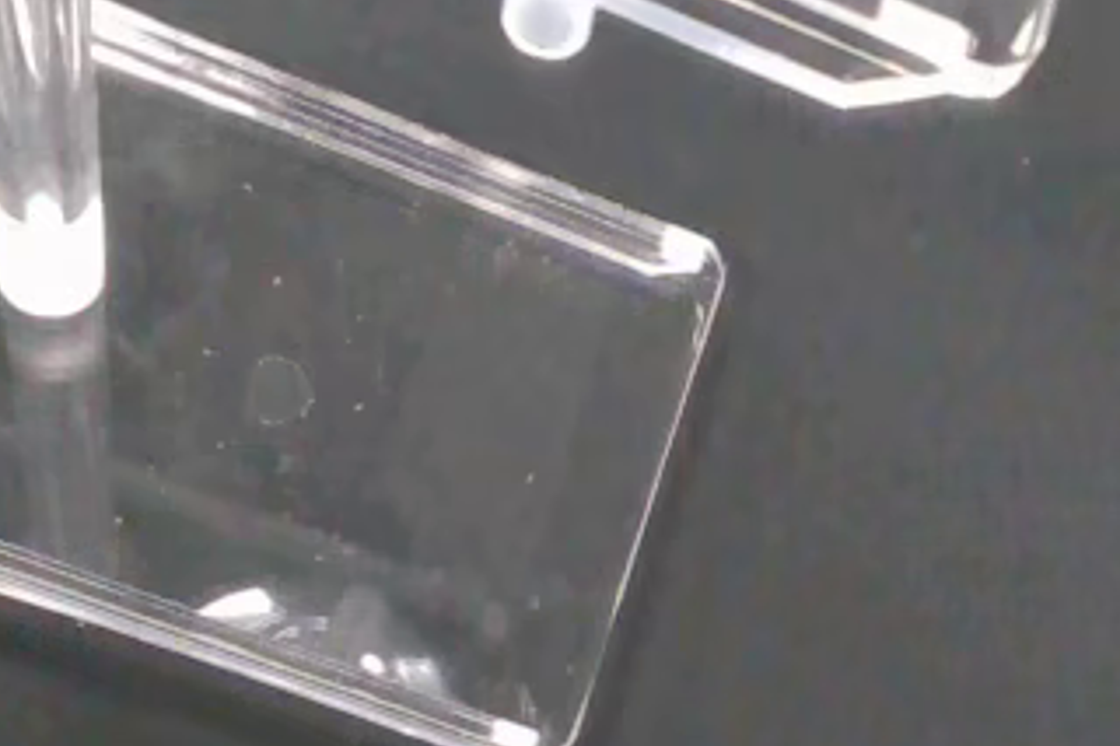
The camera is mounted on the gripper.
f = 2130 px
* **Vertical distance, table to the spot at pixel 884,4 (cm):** 18
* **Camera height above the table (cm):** 32
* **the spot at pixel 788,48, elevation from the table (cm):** 18
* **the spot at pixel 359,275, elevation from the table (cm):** 0
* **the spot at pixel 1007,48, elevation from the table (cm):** 19
